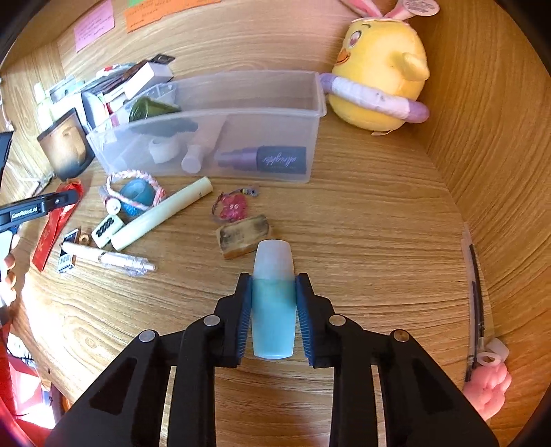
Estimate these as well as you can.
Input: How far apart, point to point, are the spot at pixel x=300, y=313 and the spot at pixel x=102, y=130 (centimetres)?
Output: I'd say 28.3 cm.
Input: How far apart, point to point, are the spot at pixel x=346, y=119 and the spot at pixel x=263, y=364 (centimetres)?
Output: I'd say 28.0 cm.
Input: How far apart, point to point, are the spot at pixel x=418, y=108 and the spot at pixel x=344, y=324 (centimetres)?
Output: I'd say 23.7 cm.
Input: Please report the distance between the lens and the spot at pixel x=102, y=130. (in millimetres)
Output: It's about 177 mm away.
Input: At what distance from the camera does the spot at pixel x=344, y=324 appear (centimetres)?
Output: I'd say 7.0 cm.
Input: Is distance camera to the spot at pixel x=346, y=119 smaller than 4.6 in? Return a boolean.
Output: false
